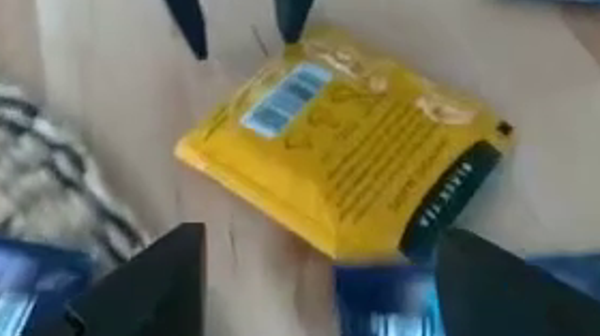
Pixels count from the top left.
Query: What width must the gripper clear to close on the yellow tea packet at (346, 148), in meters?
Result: Approximately 0.069 meters.
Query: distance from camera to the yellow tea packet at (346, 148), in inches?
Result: Approximately 7.3 inches.
